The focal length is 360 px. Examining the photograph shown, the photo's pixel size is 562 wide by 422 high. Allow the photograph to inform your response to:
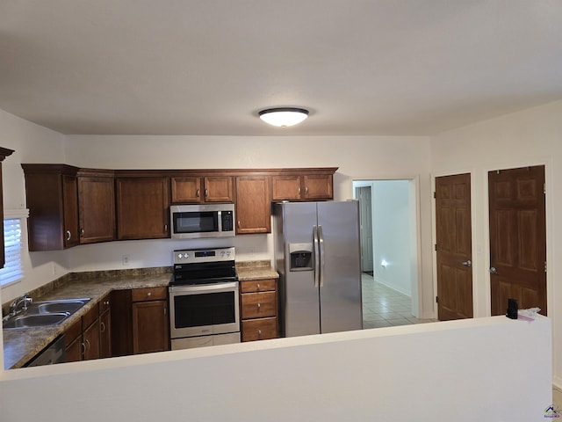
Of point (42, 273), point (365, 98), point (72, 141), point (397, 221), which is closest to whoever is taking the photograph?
point (365, 98)

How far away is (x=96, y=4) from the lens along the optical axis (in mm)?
1448

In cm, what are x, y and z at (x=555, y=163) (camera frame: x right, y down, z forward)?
(240, -42, 317)

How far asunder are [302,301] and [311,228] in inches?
31.4

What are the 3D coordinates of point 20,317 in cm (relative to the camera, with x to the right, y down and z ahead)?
(-204, 84, 284)

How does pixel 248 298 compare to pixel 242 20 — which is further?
pixel 248 298

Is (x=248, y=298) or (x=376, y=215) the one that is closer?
(x=248, y=298)

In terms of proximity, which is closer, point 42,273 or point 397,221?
point 42,273

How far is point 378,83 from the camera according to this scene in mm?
2516

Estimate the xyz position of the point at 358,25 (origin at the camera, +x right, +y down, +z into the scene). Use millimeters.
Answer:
(358, -855, 1667)

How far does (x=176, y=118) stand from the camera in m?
3.44

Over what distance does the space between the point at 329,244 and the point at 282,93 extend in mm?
1860

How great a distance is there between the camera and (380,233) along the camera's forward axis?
7227mm

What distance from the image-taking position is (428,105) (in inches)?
127

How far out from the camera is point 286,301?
3926mm

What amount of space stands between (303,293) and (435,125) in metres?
2.41

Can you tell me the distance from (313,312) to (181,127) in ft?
8.08

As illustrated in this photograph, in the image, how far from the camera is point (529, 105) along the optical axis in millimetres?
3314

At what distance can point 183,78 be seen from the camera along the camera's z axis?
2.33 meters

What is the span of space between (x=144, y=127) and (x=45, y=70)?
170cm

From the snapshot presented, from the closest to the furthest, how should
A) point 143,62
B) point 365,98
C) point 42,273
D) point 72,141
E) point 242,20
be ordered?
point 242,20 → point 143,62 → point 365,98 → point 42,273 → point 72,141

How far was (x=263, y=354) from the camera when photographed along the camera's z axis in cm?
164

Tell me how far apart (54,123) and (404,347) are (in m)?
3.63
